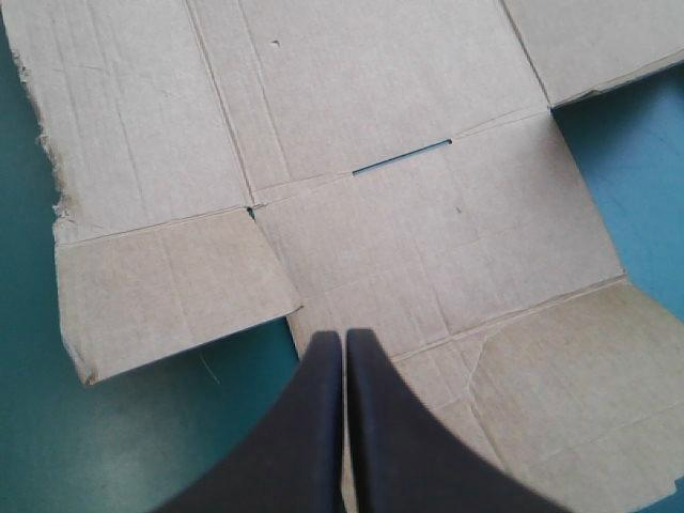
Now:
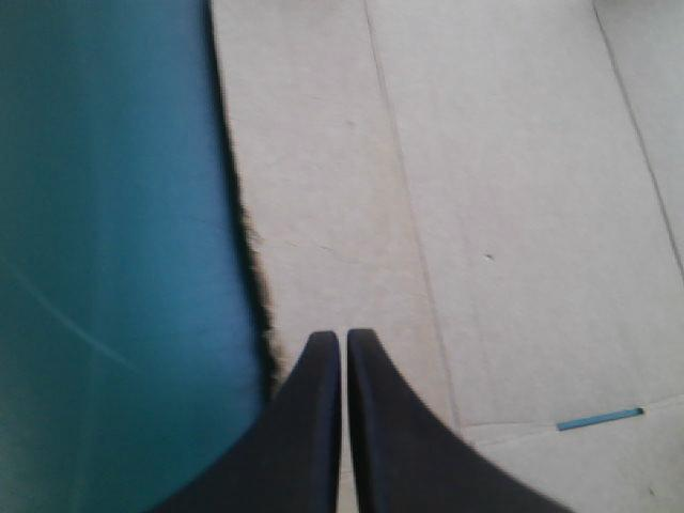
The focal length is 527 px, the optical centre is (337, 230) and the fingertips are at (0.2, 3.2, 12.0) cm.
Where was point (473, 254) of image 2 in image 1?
[259, 44]
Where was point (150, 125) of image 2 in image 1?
out of view
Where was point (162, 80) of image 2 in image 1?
out of view
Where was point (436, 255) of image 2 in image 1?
[220, 55]
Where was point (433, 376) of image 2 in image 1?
[223, 156]
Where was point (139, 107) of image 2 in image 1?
out of view
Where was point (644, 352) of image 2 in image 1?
[453, 87]
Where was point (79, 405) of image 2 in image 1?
out of view
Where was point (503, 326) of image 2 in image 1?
[292, 99]
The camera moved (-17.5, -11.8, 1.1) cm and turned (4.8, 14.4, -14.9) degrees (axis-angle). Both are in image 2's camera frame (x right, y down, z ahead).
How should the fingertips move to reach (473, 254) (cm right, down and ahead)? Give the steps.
Match in image 1: (259, 44)
Lens distortion: small
With the camera's turn undone = (259, 44) rotated by (-4.8, -14.4, 14.9) degrees = (169, 51)
Shift in x = 169 - 473 = -304 px
Pixels from centre = 169 - 337 = -168 px
Depth = (focal length * move right - pixels from centre * move ahead) / shift = (527 * (-17.5) - (-168) * 1.1) / (-304) = (-9222.5 - (-184.8)) / (-304) = -9037.7 / (-304) = 29.7 cm
Right of the camera = (x - centre x) * depth / focal length = (473 - 337) * 29.7 / 527 = 7.7 cm
Down from the camera = (y - centre y) * depth / focal length = (254 - 230) * 29.7 / 527 = 1.4 cm
From the fingertips = (right, down, depth) - fingertips = (7.7, 1.4, 29.7) - (0.2, 3.2, 12.0) = (7.5, -1.8, 17.7) cm
Between the fingers? no
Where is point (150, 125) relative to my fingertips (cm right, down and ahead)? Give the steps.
Match in image 1: out of view, so can't triangulate
Depth by eye ~ 26.1 cm
Right of the camera = (x - centre x) * depth / focal length = (150 - 337) * 26.1 / 527 = -9.3 cm
Down from the camera = (y - centre y) * depth / focal length = (125 - 230) * 26.1 / 527 = -5.2 cm
From the fingertips = (right, down, depth) - fingertips = (-9.3, -5.2, 26.1) - (0.2, 3.2, 12.0) = (-9.5, -8.4, 14.1) cm
Between the fingers? no
